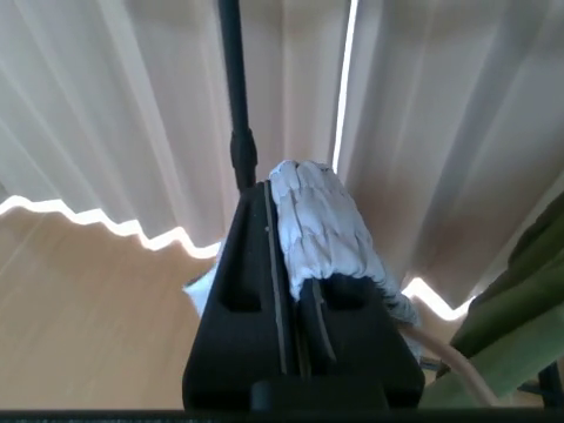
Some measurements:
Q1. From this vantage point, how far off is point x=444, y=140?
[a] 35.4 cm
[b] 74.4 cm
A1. [b]

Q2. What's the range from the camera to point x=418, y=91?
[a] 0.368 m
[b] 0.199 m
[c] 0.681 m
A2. [c]

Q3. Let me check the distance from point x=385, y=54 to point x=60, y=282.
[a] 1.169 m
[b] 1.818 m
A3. [a]

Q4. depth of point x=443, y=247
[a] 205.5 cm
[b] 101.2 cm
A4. [b]

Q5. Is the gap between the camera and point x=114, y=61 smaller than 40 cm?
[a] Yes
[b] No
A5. [b]

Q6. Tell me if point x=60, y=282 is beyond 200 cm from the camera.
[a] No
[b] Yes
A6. [a]

